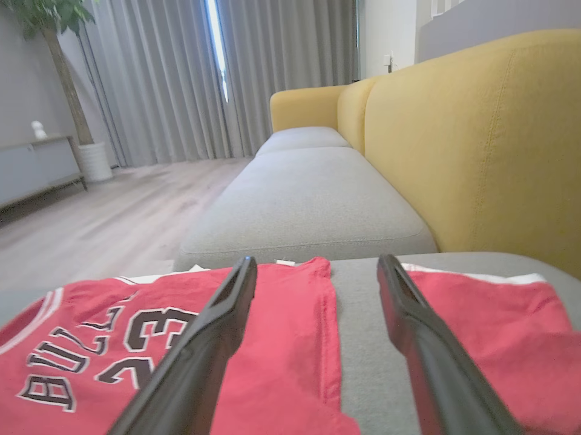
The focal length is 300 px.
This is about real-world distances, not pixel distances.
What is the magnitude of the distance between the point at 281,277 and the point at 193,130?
364.8cm

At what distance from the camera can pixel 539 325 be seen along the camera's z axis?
8.80 inches

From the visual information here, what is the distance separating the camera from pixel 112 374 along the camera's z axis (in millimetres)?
259

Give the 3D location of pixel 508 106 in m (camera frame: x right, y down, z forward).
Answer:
(0.340, -0.176, 0.449)

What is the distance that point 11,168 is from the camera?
2.126 metres

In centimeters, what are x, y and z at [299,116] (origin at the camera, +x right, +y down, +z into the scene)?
(8.6, -90.2, 274.7)

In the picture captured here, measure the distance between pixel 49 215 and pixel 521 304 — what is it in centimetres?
274.0

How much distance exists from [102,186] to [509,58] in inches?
128.00

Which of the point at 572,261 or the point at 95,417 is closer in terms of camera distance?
the point at 95,417

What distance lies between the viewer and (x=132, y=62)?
347.2cm

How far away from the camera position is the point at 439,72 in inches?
26.16

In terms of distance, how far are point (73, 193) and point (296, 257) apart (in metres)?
2.974

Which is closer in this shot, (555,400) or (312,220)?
(555,400)

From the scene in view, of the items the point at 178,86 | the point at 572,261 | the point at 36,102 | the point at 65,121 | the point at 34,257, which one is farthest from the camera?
the point at 178,86

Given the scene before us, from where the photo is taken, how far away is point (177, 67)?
11.376 ft

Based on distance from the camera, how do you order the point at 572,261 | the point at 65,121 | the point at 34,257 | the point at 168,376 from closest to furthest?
the point at 168,376, the point at 572,261, the point at 34,257, the point at 65,121

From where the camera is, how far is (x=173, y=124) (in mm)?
3682

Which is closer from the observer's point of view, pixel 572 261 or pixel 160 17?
pixel 572 261

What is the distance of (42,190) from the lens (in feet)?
7.743

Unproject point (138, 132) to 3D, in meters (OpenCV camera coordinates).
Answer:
(-1.786, -1.003, 3.724)

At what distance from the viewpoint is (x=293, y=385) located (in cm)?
20.9

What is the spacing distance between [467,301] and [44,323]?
1.427 ft

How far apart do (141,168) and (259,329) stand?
3.828 meters
